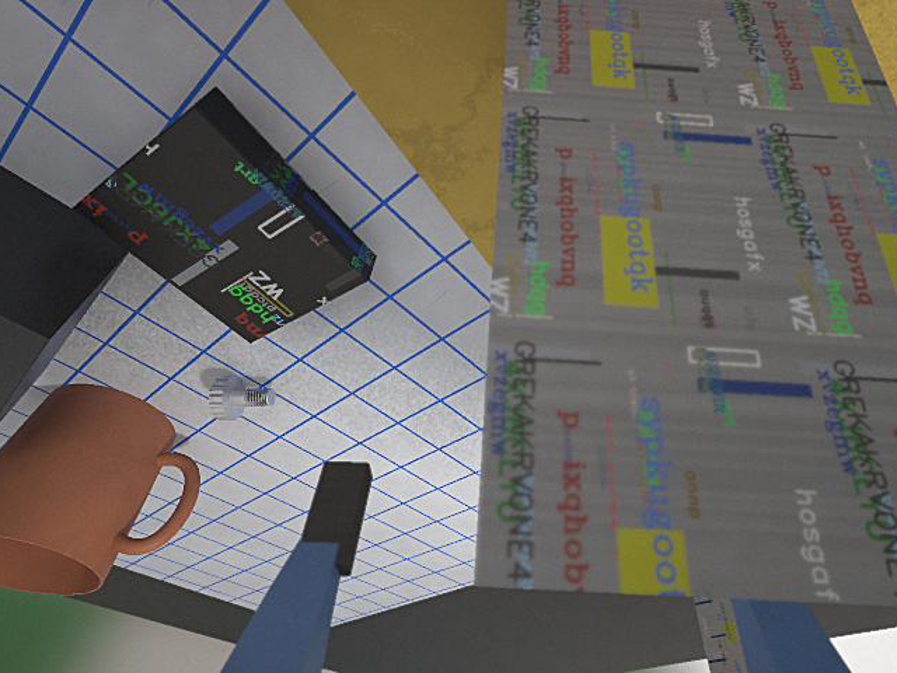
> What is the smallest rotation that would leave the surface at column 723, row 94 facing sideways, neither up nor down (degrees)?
18°
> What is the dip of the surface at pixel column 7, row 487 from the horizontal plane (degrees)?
89°
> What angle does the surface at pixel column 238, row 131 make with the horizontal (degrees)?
90°
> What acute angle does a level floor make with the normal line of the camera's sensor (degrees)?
45°
